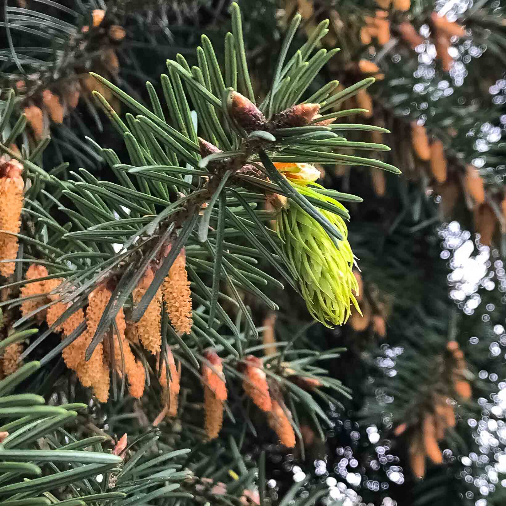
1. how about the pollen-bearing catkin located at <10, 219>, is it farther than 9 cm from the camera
Yes
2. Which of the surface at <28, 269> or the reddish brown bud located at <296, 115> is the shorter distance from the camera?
The reddish brown bud located at <296, 115>
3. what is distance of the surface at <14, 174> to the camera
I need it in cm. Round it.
18 cm
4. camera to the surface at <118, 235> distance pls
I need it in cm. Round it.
17 cm
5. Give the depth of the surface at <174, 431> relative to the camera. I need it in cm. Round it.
24 cm
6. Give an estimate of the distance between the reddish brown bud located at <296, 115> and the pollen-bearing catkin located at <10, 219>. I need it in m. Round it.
0.07 m
